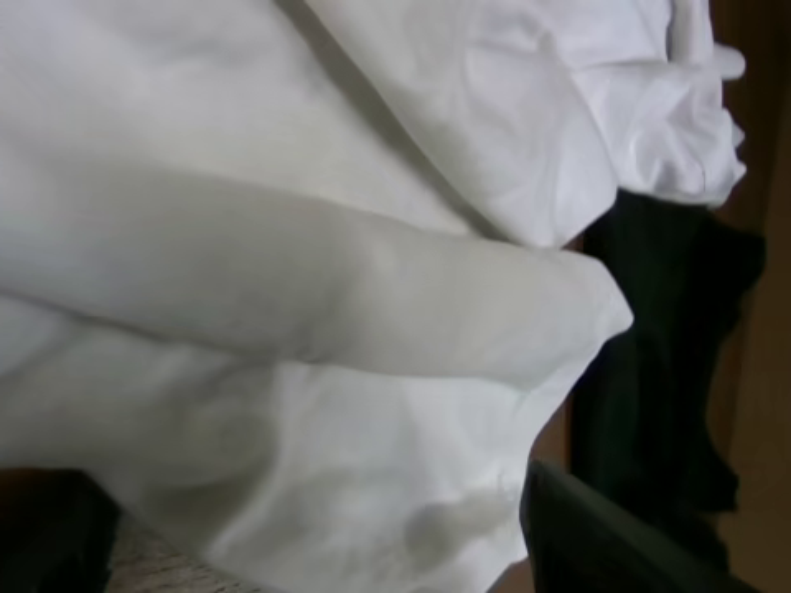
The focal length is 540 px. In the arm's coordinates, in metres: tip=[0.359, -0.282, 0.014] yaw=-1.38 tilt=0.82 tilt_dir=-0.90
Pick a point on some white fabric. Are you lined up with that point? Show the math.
White fabric: pixel (152, 282)
Where the gripper would land if it went straight down: (221, 440)
Gap right in the picture ≈ -0.017 m
Gap up in the picture ≈ 0.036 m
Picture right, in the arm's axes = (cos(yaw), sin(yaw)) = (cos(-1.38), sin(-1.38)) = (0.190, -0.982)
Picture up, in the arm's axes = (-sin(yaw), cos(yaw)) = (0.982, 0.190)
Move = gap right × picture right + gap up × picture up = -0.017 × (0.190, -0.982) + 0.036 × (0.982, 0.190) = (0.032, 0.024) m
Goal = tip + move = (0.359, -0.282) + (0.032, 0.024) = (0.391, -0.258) m
Length of the move = √(0.032² + 0.024²) = 0.040 m
Lined up (within 0.02 m)? 0.040 ≥ 0.02, so no
